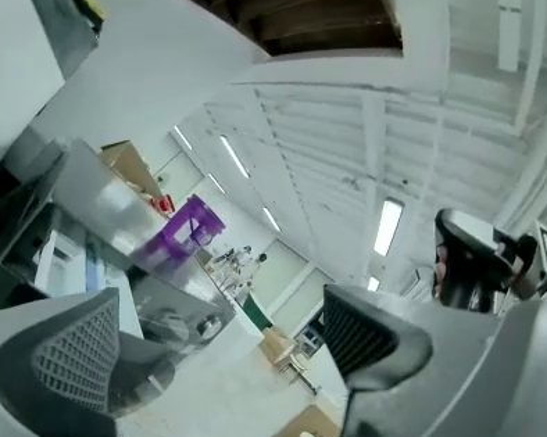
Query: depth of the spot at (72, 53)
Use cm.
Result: 23.4
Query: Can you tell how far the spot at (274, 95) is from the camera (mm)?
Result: 2375
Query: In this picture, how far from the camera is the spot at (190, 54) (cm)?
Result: 129.3
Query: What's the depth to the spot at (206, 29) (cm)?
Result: 122.9
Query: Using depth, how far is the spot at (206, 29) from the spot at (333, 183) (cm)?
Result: 251.1
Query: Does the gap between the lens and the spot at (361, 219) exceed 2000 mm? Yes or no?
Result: yes
